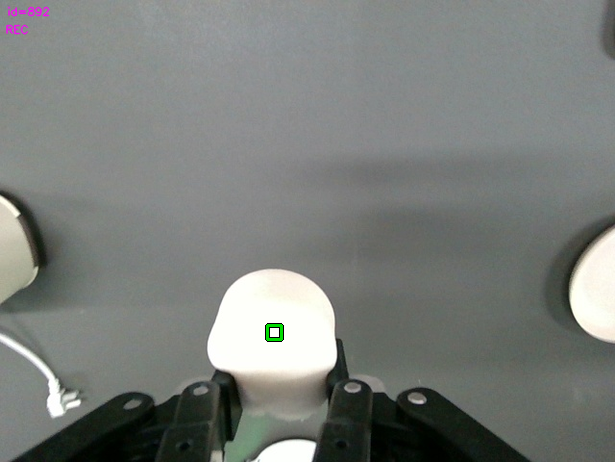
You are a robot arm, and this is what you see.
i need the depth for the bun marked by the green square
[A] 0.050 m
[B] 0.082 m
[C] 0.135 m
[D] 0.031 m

[C]

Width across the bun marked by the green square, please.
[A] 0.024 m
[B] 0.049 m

[B]

